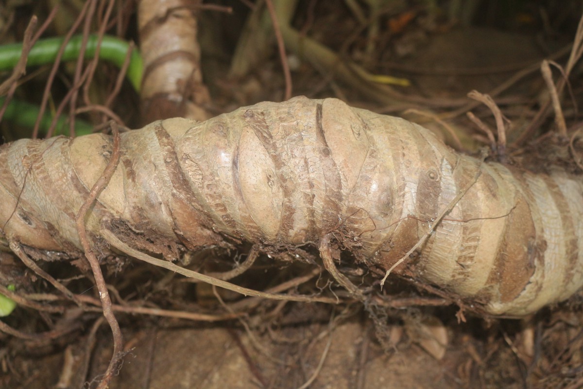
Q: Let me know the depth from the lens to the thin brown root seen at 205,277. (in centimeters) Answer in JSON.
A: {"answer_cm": 28.8}
